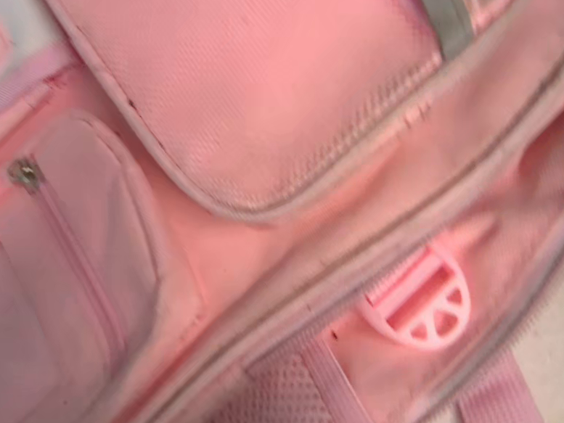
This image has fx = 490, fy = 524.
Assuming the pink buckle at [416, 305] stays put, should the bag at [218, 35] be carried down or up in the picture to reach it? Down.
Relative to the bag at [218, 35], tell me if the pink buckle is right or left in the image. Right.
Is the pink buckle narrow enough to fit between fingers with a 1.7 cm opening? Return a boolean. False
